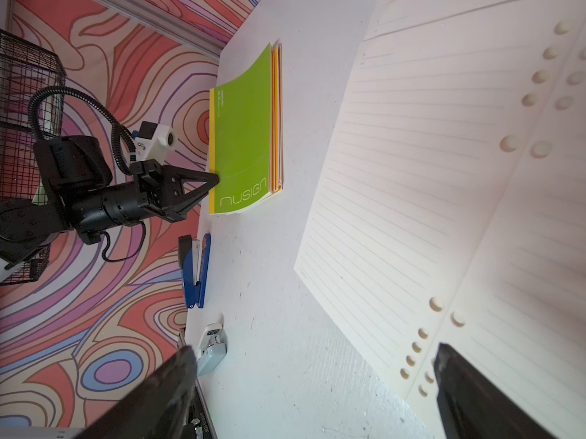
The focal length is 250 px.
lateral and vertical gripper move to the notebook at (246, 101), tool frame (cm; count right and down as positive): -12.5, -6.9
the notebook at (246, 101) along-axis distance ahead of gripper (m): 0.389
